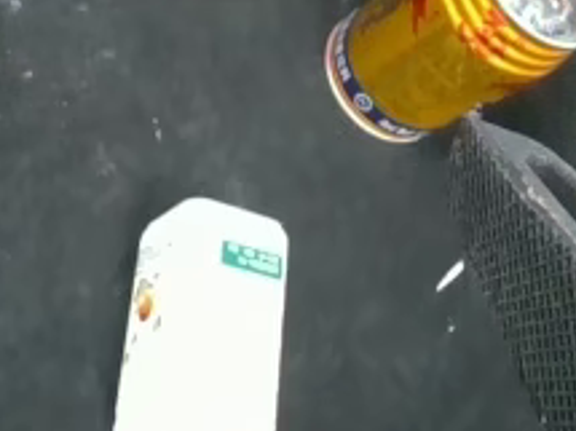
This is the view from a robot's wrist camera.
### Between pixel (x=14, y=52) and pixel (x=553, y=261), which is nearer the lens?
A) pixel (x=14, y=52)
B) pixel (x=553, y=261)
B

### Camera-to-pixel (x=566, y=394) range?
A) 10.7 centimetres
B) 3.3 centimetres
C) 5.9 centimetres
A

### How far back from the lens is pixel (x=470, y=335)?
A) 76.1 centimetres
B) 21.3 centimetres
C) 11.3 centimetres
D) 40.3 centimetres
D

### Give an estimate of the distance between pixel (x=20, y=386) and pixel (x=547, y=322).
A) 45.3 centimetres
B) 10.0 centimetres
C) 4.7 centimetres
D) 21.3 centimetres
D

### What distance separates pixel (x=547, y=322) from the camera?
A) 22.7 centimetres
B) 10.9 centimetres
B

